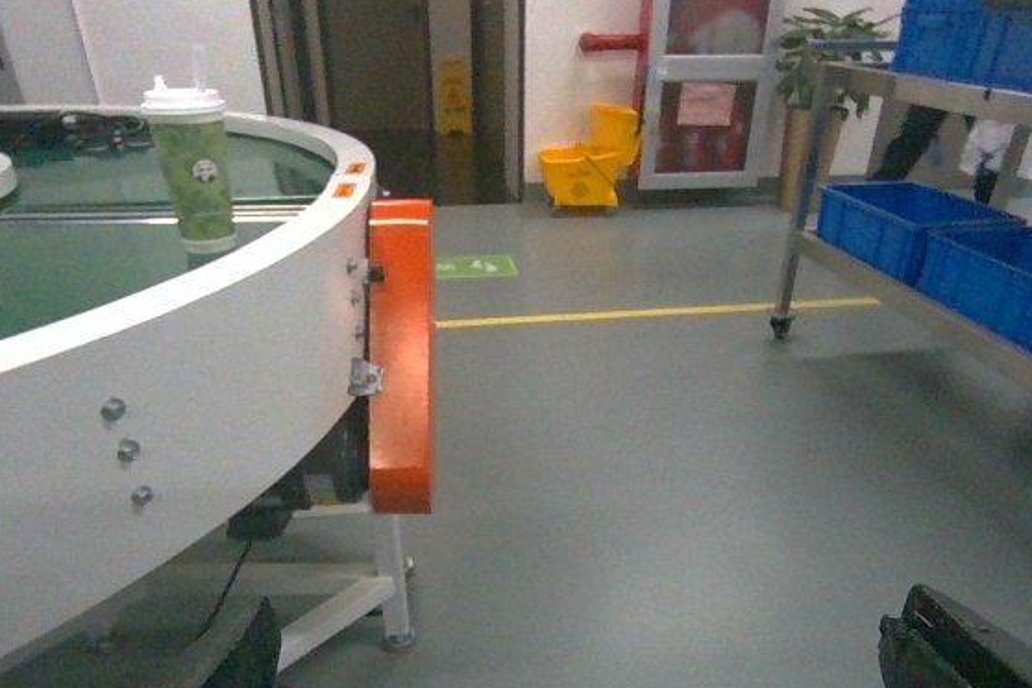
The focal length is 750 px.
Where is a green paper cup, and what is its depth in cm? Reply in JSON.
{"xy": [191, 159], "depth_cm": 85.3}
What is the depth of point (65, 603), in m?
0.641
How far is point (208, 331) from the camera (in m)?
0.698
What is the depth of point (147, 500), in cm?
67.9
